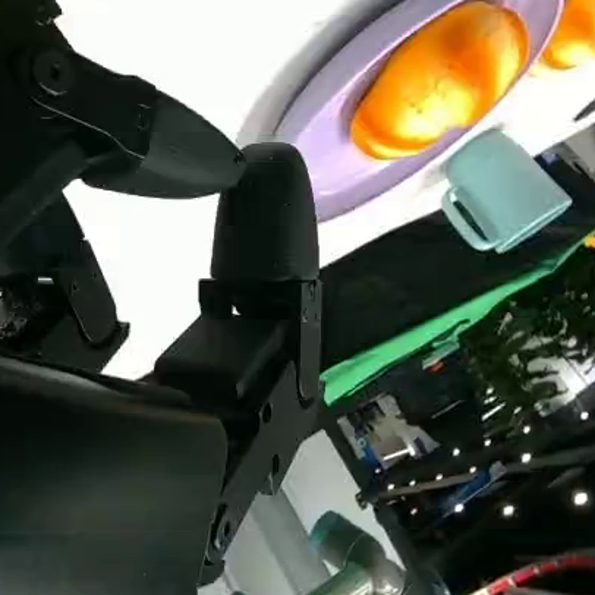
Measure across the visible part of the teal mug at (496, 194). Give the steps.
True span: about 9.1 cm
Edges: (457, 231), (533, 160)
Span in pixels = sqrt((533 - 457)^2 + (231 - 160)^2) = 104 px
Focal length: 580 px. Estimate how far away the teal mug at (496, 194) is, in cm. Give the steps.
Depth = focal length * true span / span in pixels = 580 * 9.1 / 104 = 50.8 cm
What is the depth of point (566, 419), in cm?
444.8
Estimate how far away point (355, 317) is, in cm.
94.6
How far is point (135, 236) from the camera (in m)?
0.33
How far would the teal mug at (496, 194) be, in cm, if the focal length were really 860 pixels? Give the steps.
Depth = focal length * true span / span in pixels = 860 * 9.1 / 104 = 75.2 cm
